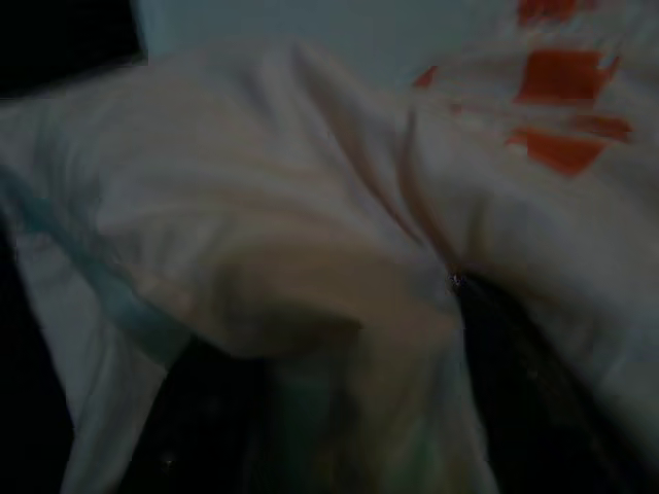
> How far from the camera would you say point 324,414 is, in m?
0.071 meters
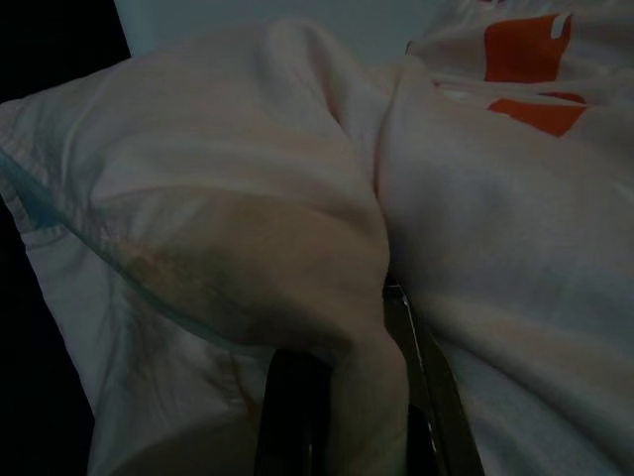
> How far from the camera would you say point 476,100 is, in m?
0.134 meters
